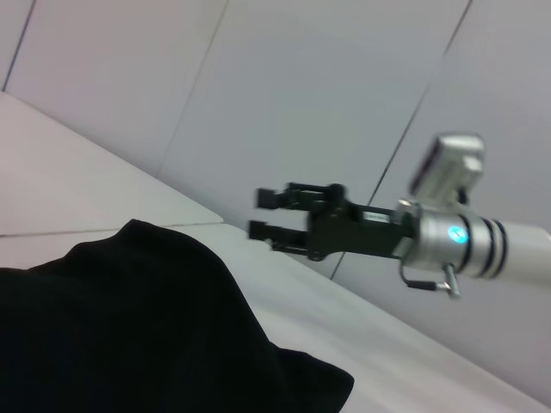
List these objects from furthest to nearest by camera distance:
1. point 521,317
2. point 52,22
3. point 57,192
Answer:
point 52,22 → point 521,317 → point 57,192

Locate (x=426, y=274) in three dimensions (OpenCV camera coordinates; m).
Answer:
(0.245, 0.101, 0.824)

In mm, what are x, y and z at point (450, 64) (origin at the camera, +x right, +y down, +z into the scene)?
(272, -220, 796)

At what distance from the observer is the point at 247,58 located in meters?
0.901

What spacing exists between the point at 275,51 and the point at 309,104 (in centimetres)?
10.9

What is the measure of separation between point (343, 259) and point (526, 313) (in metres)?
0.281

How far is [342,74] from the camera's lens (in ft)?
2.786

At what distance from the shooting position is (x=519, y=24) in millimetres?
763

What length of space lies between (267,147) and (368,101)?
186mm

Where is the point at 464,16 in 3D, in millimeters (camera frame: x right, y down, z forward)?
(289, -287, 785)

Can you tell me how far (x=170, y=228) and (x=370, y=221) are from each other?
0.329 metres

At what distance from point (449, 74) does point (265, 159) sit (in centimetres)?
32.0

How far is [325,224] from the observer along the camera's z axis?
0.496 meters

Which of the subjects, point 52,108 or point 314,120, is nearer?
point 314,120

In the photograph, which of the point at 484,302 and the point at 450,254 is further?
the point at 484,302

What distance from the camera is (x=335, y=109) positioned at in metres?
0.856

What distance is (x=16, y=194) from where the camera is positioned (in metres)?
0.585

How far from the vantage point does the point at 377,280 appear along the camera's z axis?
2.788 ft

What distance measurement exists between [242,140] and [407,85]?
288 millimetres

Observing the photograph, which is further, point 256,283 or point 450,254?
point 256,283

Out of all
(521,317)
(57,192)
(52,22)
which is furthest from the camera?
(52,22)

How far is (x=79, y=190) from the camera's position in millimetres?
697

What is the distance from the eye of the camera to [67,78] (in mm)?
1022
